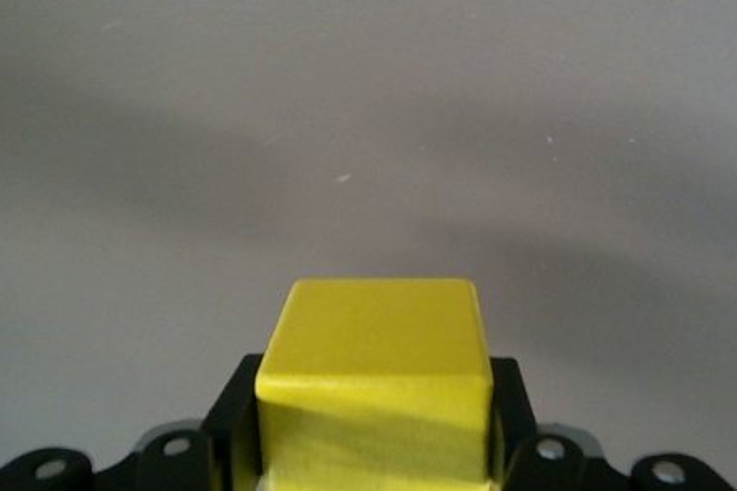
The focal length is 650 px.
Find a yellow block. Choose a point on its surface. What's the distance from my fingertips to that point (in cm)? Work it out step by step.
Where the fingertips would meet: pixel (384, 393), depth ≈ 16.4 cm
Yellow block: pixel (376, 398), depth ≈ 13.3 cm
Ahead = object depth - fingertip depth = 13.3 - 16.4 = -3.1 cm
Right of the fingertips ≈ 0.0 cm
Down from the fingertips ≈ -1.0 cm
Total distance = sqrt(ahead^2 + right^2 + down^2) = sqrt((-3.1)^2 + 0.0^2 + (-1.0)^2) = 3.3 cm
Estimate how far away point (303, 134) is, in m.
0.315
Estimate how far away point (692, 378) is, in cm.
34.9
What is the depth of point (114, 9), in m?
0.300
